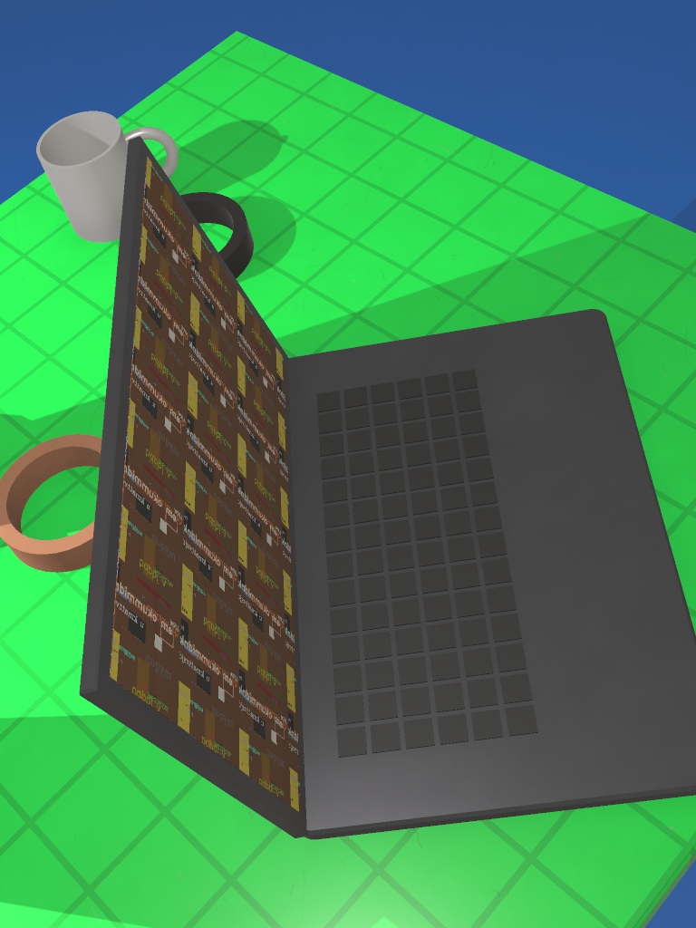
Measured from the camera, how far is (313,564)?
679 millimetres

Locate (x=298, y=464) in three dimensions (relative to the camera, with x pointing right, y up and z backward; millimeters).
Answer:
(-33, 0, -726)

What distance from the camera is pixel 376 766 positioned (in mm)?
597

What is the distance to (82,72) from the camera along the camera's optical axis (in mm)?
2271

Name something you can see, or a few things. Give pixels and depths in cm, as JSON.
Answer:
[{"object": "laptop", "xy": [377, 557], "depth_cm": 67.3}]

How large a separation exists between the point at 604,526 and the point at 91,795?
34.3 centimetres

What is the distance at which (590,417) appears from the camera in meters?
0.708

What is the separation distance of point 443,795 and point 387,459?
226mm

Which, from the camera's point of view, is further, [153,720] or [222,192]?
[222,192]

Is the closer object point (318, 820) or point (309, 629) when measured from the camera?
point (318, 820)

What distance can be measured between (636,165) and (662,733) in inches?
56.73

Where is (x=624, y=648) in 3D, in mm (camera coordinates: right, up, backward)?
(156, -104, -613)

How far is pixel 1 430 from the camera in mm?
806

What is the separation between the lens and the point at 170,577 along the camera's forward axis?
0.508m

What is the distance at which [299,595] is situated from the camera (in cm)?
66.8

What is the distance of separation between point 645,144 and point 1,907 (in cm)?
164.1

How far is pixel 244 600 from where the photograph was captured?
0.585 metres
